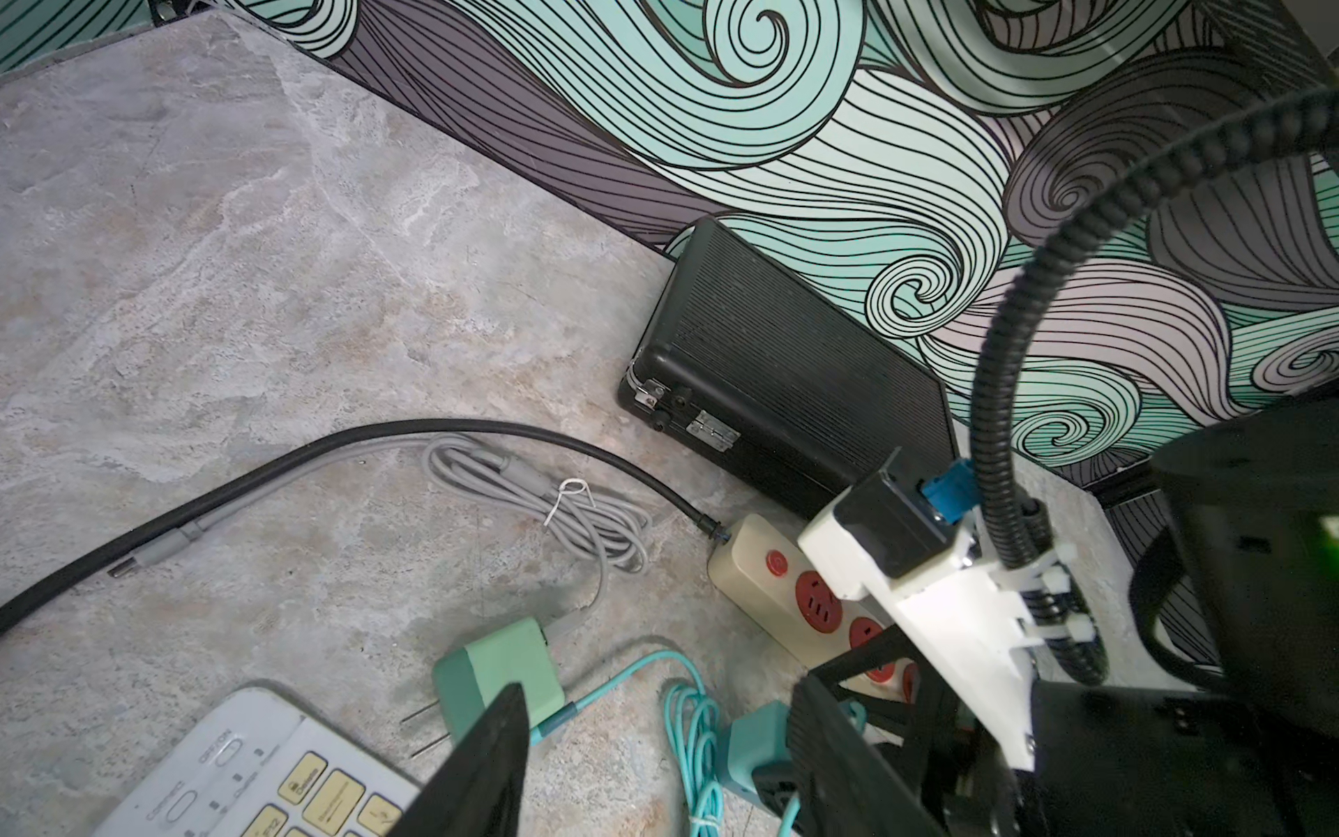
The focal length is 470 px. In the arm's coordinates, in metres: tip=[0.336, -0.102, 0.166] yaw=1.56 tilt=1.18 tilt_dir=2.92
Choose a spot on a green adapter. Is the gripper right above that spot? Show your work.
Green adapter: pixel (504, 658)
Where the gripper would land: (500, 762)
Gap right in the image: about -0.011 m
Gap up in the image: about 0.034 m
Image right, in the arm's axes = (cos(yaw), sin(yaw)) = (cos(1.56), sin(1.56)) = (0.011, 1.000)
Image up, in the arm's axes = (-sin(yaw), cos(yaw)) = (-1.000, 0.011)
Move = gap right * image right + gap up * image up = -0.011 * (0.011, 1.000) + 0.034 * (-1.000, 0.011) = (-0.034, -0.011) m
Target = tip + move = (0.336, -0.102) + (-0.034, -0.011) = (0.302, -0.113) m
Length of the move = sqrt((-0.034)^2 + (-0.011)^2) = 0.036 m
Lined up (within 0.02 m)? 0.036 >= 0.02, so no
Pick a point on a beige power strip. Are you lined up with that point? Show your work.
Beige power strip: pixel (760, 568)
Where the gripper would land: (500, 762)
Gap right in the image: about 0.134 m
Gap up in the image: about 0.097 m
Image right, in the arm's axes = (cos(yaw), sin(yaw)) = (cos(1.56), sin(1.56)) = (0.011, 1.000)
Image up, in the arm's axes = (-sin(yaw), cos(yaw)) = (-1.000, 0.011)
Move = gap right * image right + gap up * image up = 0.134 * (0.011, 1.000) + 0.097 * (-1.000, 0.011) = (-0.096, 0.135) m
Target = tip + move = (0.336, -0.102) + (-0.096, 0.135) = (0.240, 0.033) m
Length of the move = sqrt((-0.096)^2 + 0.135^2) = 0.166 m
Lined up (within 0.02 m)? 0.166 >= 0.02, so no
